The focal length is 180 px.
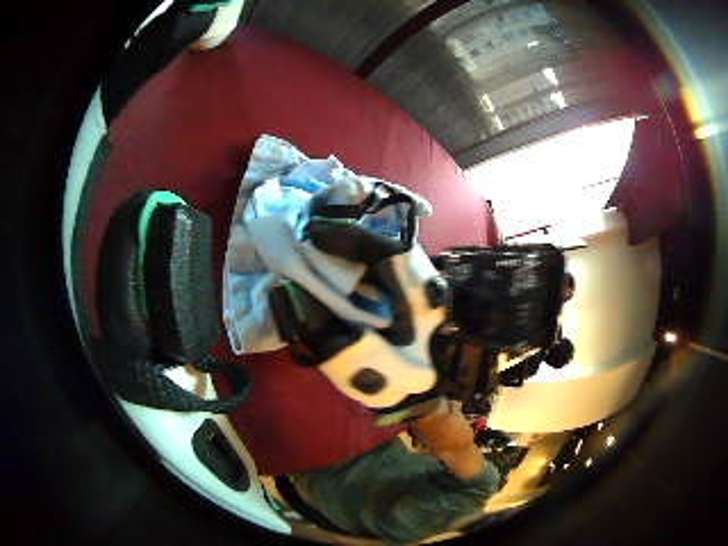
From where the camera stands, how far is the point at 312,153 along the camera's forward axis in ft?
0.798

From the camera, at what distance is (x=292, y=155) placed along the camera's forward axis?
21.7 centimetres

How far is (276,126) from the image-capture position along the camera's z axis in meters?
0.211

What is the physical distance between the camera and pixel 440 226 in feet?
1.323

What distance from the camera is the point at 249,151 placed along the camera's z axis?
18.7 cm

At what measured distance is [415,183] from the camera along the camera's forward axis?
14.59 inches
